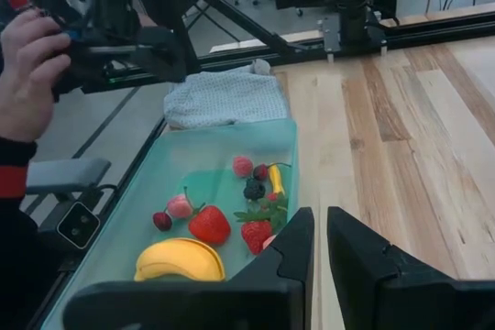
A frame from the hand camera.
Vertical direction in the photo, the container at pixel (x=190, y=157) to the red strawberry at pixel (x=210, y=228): down.
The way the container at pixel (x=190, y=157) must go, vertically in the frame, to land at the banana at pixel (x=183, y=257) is down.
